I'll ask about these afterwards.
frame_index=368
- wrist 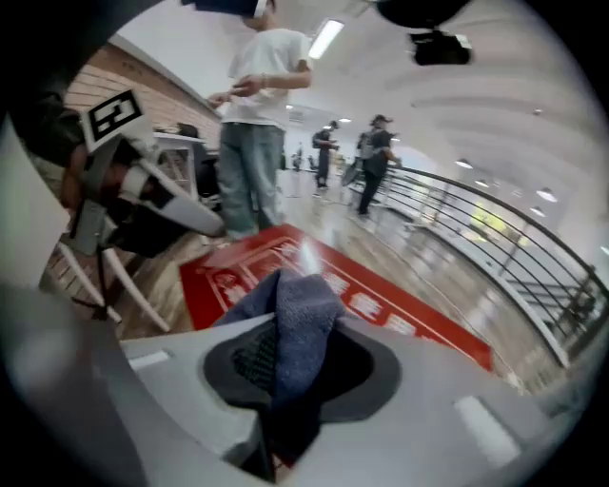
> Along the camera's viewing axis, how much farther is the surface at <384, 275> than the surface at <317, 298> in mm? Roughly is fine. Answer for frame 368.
904
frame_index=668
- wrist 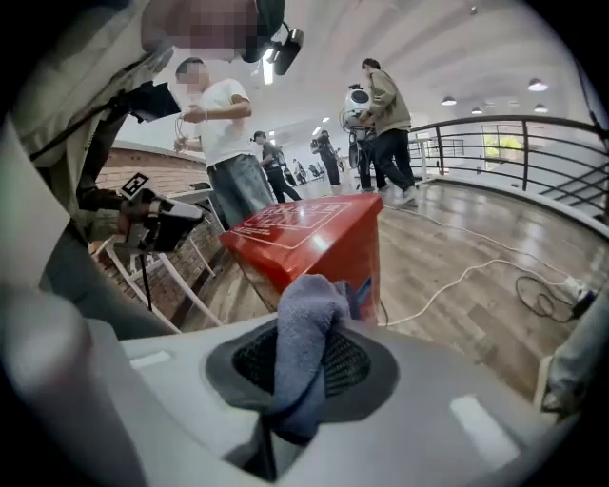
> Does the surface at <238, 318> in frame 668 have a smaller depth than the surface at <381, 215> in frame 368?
Yes
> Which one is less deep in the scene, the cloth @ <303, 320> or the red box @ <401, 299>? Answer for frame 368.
cloth
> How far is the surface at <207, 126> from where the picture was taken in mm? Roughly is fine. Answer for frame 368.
1658
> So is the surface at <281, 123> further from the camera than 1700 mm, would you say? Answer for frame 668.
Yes
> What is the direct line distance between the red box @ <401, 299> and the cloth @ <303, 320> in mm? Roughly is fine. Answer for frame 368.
124
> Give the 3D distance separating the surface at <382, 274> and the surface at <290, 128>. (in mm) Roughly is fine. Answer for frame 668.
4415
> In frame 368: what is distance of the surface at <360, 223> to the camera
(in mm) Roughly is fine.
1786
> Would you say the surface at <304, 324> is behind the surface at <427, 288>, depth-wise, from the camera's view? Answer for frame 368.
No
